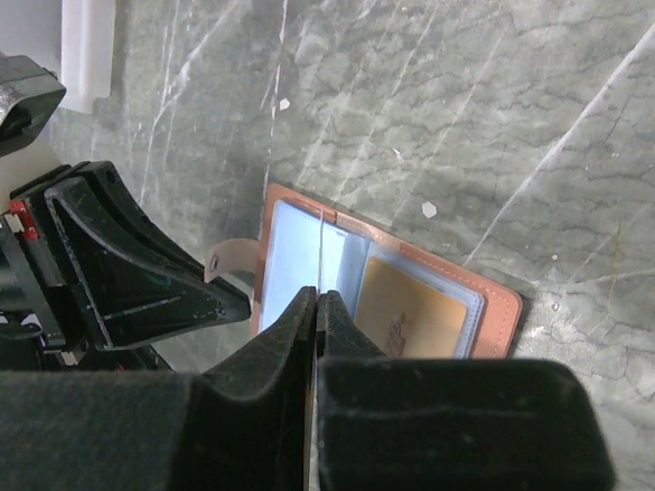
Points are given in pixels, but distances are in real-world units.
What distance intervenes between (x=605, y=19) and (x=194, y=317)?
0.24 metres

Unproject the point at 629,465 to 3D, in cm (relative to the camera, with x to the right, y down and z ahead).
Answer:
(10.3, 7.5, 14.7)

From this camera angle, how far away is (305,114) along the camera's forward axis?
24.0 centimetres

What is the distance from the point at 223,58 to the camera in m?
0.29

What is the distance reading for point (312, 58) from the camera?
23.0cm

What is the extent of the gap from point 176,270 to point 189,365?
16.5 centimetres

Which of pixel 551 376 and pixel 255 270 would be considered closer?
pixel 551 376

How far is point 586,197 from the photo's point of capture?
146mm

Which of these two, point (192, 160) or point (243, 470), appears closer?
point (243, 470)

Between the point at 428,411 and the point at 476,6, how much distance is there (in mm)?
176

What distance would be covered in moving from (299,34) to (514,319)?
0.18 metres

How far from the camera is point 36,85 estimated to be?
0.675 feet

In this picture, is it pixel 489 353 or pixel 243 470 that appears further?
pixel 489 353

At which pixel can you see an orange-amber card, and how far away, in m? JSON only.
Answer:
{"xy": [413, 309], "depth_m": 0.191}

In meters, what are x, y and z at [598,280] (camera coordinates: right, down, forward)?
(0.092, 0.012, 0.147)

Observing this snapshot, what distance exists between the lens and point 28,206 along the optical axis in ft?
0.69

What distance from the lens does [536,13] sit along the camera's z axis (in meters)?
0.15

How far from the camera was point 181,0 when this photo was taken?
1.041ft
